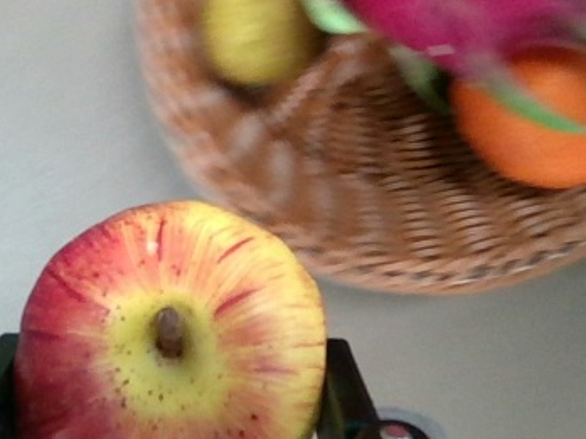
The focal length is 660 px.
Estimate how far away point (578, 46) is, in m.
0.226
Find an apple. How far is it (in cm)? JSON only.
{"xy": [169, 362], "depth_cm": 12.7}
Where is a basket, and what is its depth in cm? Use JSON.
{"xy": [334, 158], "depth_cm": 30.1}
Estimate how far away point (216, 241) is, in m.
0.135
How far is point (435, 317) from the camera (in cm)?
33.3
